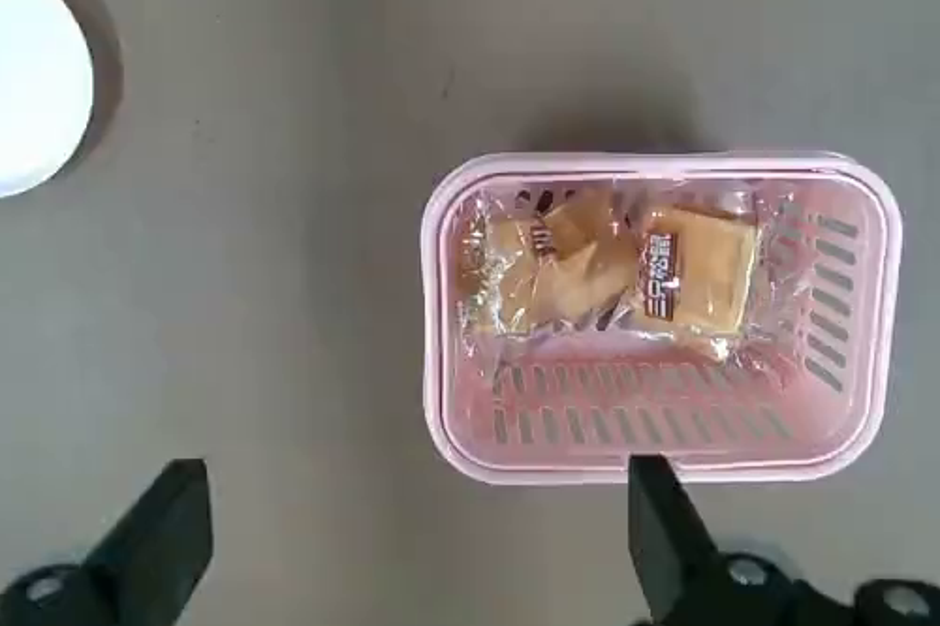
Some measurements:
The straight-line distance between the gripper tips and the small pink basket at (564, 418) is 360 millimeters.
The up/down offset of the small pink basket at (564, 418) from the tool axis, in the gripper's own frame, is 129 millimeters down.
